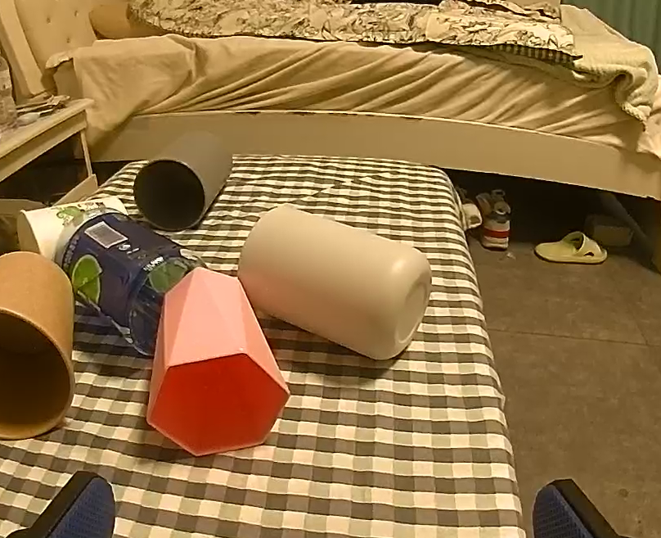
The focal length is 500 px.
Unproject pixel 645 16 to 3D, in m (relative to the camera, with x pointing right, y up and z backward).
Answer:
(1.816, 1.539, -2.261)

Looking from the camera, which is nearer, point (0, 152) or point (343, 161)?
point (343, 161)

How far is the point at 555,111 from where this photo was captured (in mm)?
1224

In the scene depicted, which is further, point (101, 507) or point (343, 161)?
point (343, 161)

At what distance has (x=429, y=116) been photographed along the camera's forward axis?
4.186 ft

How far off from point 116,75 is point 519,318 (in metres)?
1.298

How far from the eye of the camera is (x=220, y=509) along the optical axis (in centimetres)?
21.2

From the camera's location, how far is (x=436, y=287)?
36.8cm

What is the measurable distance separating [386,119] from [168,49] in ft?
2.137

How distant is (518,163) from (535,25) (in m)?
0.396

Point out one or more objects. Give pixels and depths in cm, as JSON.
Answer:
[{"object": "blue bottle", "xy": [123, 274], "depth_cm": 27.9}, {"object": "grey-black cup", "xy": [176, 184], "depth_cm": 45.0}, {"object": "brown paper cup", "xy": [7, 348], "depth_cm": 28.7}, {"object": "white printed paper cup", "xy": [57, 225], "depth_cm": 33.0}, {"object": "pink faceted cup", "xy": [213, 364], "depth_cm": 21.5}]

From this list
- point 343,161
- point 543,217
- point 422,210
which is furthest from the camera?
point 543,217

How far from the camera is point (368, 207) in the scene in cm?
48.6

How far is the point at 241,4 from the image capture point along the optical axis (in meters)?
1.515

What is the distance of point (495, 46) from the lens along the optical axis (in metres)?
1.168

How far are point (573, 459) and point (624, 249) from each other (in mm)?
996

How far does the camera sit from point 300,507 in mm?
214

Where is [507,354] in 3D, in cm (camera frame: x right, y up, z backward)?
(39.8, -18.4, -107.3)
